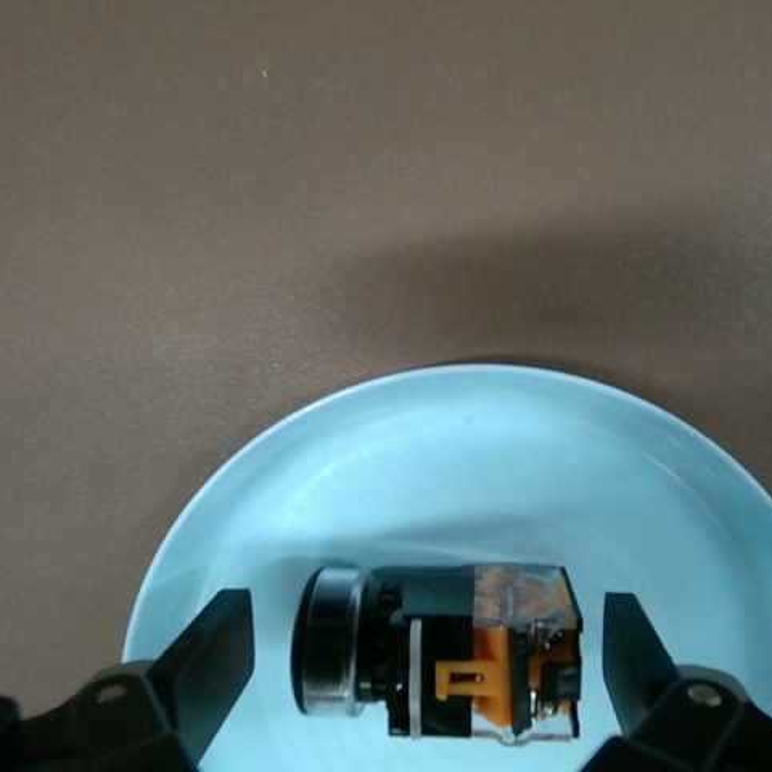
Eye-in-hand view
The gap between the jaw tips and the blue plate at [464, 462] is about 45 millimeters.
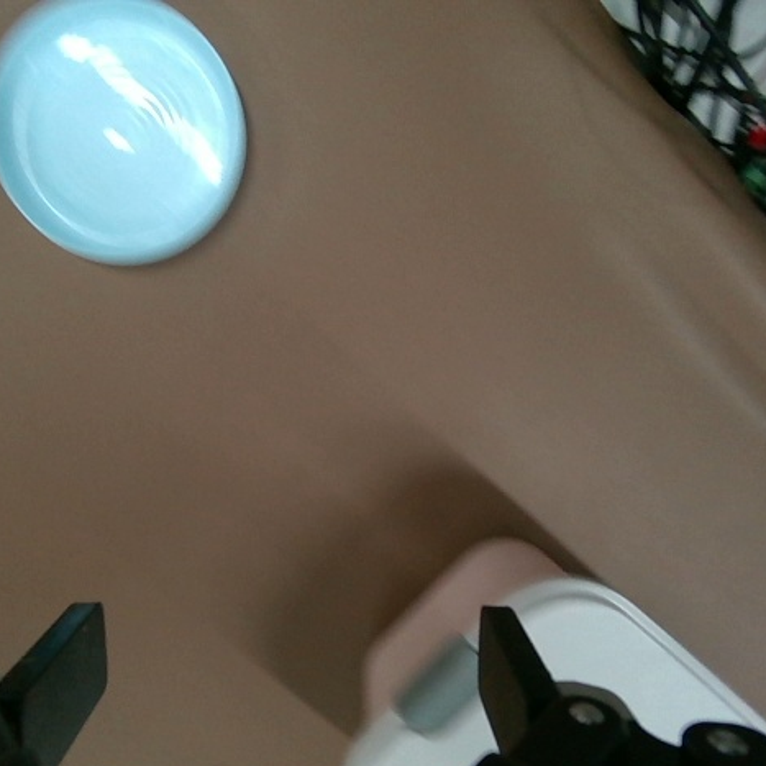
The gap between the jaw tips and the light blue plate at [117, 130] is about 431 millimeters.
